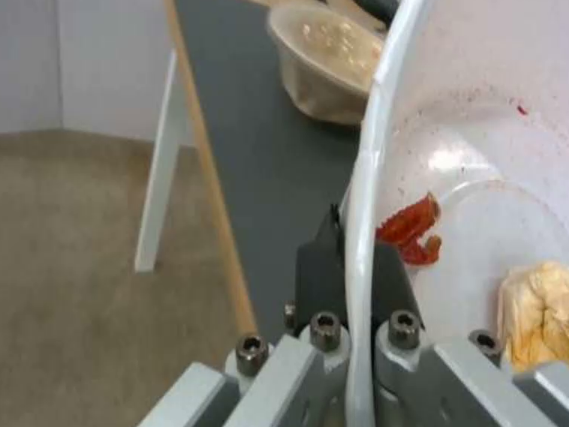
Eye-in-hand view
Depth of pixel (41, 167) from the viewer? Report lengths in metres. 1.223
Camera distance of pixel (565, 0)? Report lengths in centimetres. 15.5
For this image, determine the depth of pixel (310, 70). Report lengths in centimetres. 39.9
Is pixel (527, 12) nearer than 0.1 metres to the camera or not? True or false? False
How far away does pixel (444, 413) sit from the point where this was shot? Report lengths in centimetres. 7.5
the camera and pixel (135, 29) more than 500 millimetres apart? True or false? True
